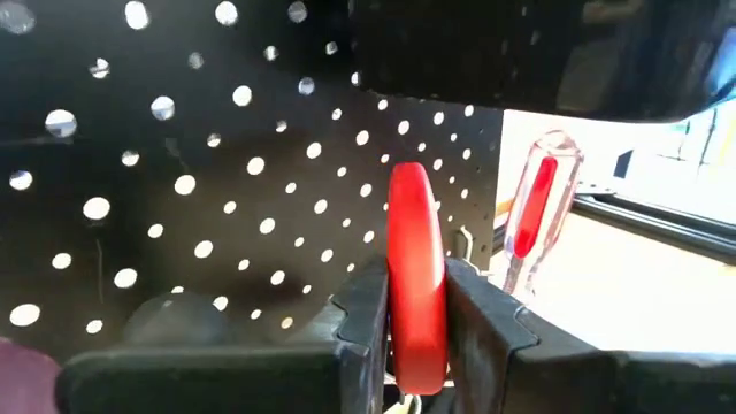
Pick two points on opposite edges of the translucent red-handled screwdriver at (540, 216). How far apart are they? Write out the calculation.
True size ≈ 2.3 cm
Edges: (512, 207), (562, 223)
Size in pixels = √((562 − 512)² + (223 − 207)²) = 52 px
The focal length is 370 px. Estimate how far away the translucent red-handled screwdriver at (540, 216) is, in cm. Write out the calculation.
Distance from the camera = focal length × true size / size in pixels = 370 × 2.3 / 52 = 16.4 cm
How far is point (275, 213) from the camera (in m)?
0.152
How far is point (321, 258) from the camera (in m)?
0.174
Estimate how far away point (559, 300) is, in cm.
37.7
